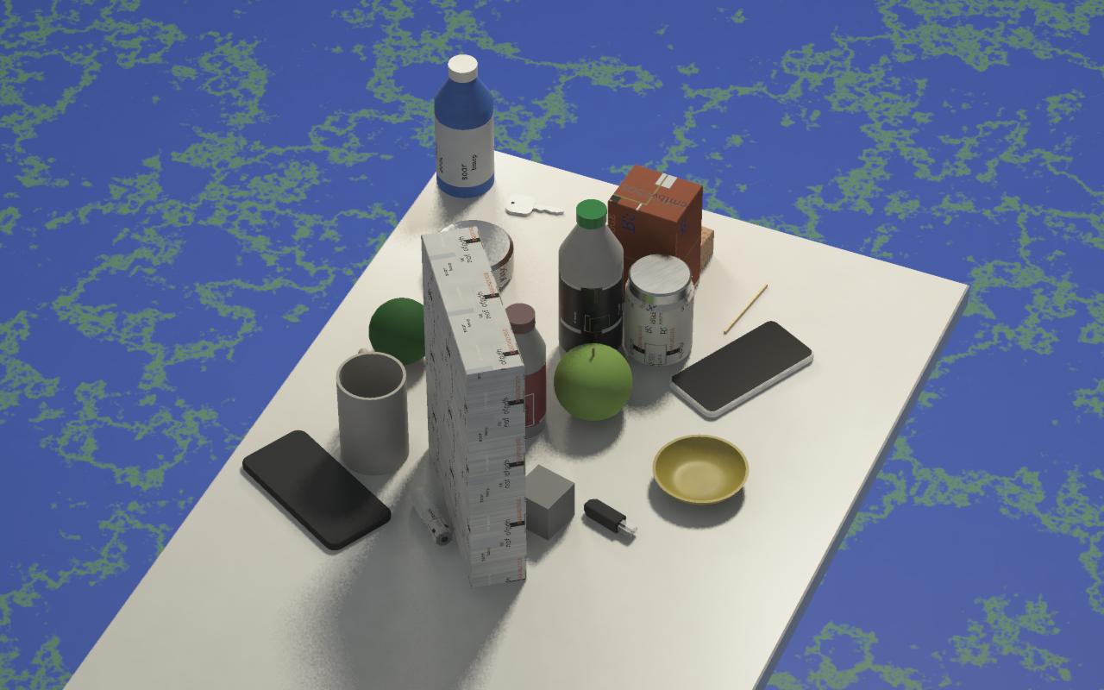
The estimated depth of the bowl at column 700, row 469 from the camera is 340 centimeters.
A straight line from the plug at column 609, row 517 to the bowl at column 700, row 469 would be 12 centimeters long.
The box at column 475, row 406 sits 314 centimeters from the camera.
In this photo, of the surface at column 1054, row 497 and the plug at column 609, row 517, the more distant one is the surface at column 1054, row 497.
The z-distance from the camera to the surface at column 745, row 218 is 474 centimeters.
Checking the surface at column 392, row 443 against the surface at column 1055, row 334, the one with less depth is the surface at column 392, row 443.
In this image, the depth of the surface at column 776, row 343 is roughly 353 centimeters.
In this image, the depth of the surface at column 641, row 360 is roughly 351 centimeters.
